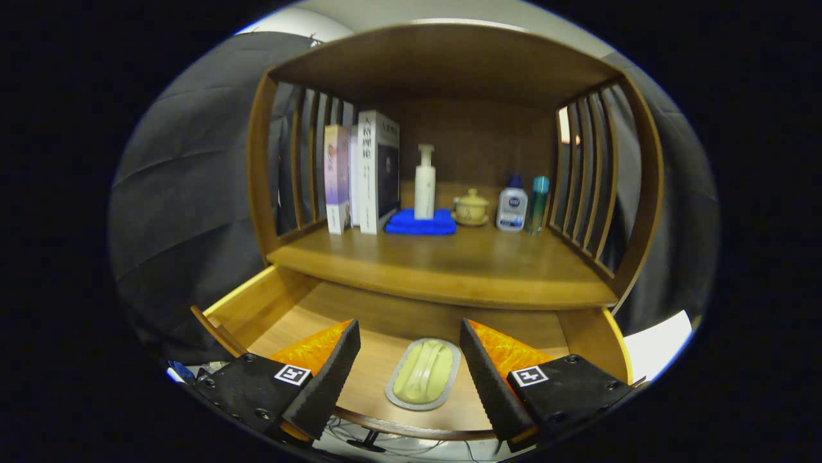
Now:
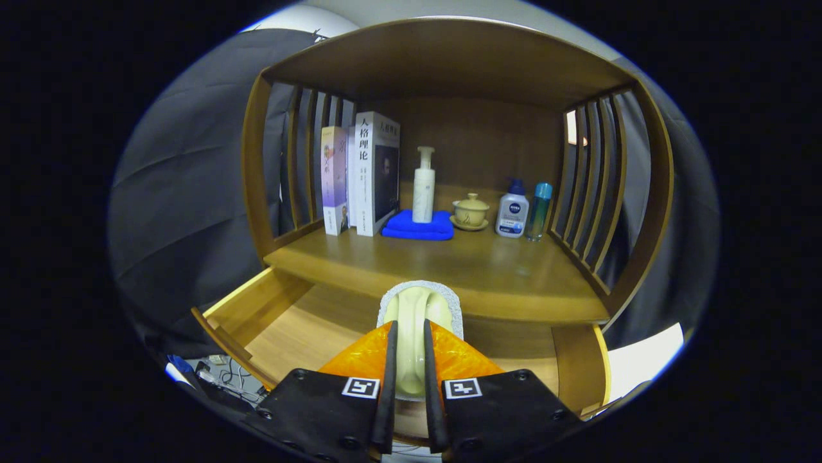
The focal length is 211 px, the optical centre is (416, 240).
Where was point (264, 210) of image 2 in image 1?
[268, 208]
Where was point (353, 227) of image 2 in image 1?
[356, 226]
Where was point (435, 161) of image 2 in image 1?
[435, 159]
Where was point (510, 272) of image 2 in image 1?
[514, 262]
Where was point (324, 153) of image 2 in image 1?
[328, 152]
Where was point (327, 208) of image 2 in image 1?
[331, 206]
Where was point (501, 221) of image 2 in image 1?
[501, 215]
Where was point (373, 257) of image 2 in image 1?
[377, 253]
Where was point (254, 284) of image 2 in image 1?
[257, 282]
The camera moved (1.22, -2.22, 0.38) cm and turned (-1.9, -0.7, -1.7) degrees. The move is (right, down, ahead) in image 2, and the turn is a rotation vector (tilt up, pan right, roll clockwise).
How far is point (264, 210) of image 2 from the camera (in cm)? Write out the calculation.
In image 1: (268, 208)
Lens distortion: too large to triangulate
Estimated depth ≈ 28.2 cm
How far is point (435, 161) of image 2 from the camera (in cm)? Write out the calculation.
In image 1: (435, 159)
Lens distortion: too large to triangulate
Estimated depth ≈ 48.7 cm
